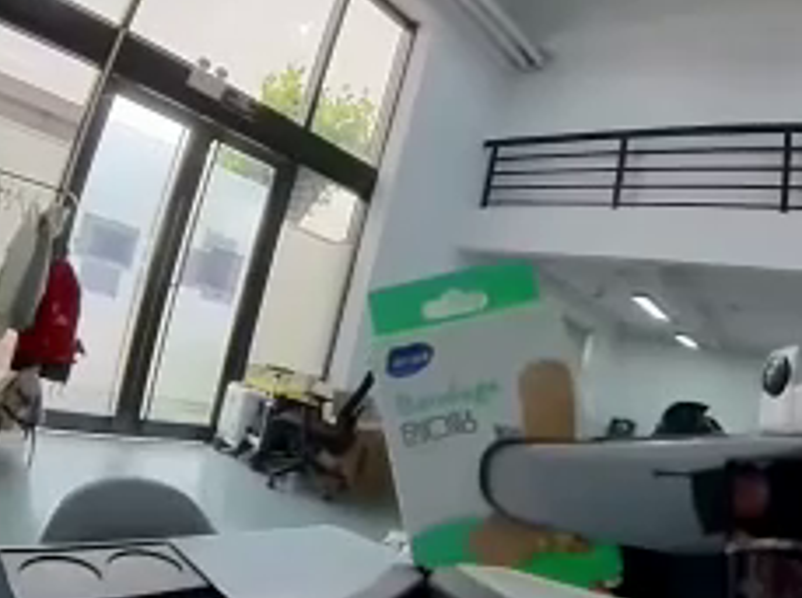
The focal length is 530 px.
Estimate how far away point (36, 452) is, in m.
2.73
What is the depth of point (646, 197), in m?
4.76
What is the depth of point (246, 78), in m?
3.98
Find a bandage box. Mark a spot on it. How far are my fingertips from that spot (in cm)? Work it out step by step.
Where the fingertips would meet: pixel (458, 553), depth ≈ 11.0 cm
Bandage box: pixel (471, 351), depth ≈ 19.6 cm
Forward = object depth - fingertip depth = 19.6 - 11.0 = 8.6 cm
Right of the fingertips ≈ 1.0 cm
Down from the fingertips ≈ -3.8 cm
Total distance = sqrt(forward^2 + right^2 + down^2) = sqrt(8.6^2 + 1.0^2 + (-3.8)^2) = 9.5 cm
